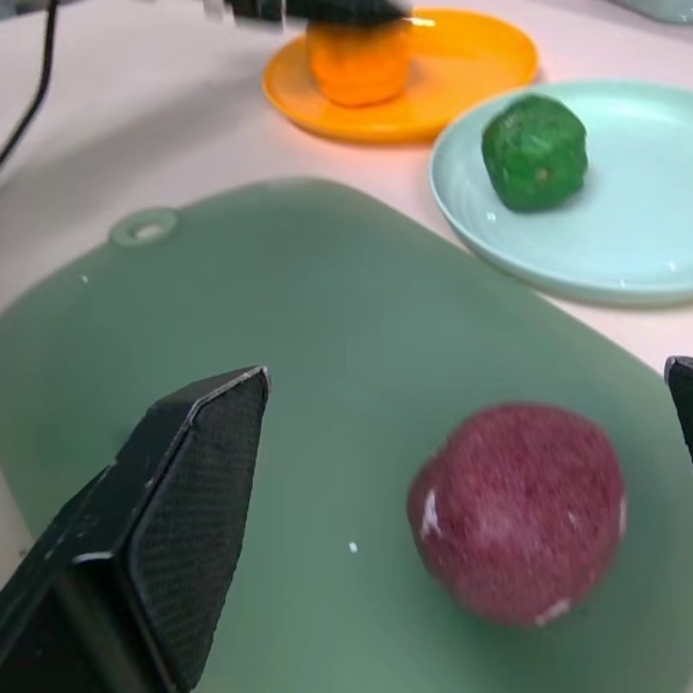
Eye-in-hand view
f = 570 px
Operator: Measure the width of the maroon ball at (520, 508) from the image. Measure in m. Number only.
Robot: 0.059
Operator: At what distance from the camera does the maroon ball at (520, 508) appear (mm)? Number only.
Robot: 142
